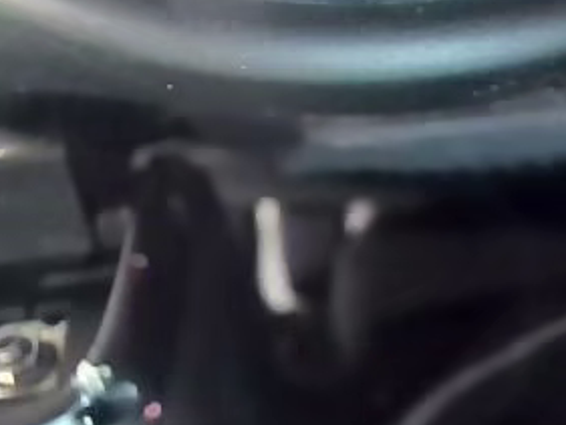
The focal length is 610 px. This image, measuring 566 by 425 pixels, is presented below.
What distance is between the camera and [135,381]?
0.062 metres

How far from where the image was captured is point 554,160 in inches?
2.57

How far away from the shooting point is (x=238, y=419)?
7.2 cm

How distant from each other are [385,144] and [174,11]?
23 millimetres

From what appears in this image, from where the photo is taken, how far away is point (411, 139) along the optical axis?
62mm

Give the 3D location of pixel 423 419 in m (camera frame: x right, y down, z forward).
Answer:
(0.018, 0.026, 0.074)

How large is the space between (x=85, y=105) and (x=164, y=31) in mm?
13

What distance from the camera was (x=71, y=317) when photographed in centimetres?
6.4

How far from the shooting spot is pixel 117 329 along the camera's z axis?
61mm

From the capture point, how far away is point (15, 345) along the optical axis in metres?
0.064

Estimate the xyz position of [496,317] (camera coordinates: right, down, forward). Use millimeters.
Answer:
(27, 13, 75)

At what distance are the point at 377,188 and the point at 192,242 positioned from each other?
21mm

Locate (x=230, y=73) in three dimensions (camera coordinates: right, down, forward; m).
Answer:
(-0.004, -0.012, 0.056)

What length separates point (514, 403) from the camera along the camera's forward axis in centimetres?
7.3

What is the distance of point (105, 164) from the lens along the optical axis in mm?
64

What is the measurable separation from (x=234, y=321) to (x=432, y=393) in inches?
1.06

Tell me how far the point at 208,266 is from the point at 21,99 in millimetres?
25
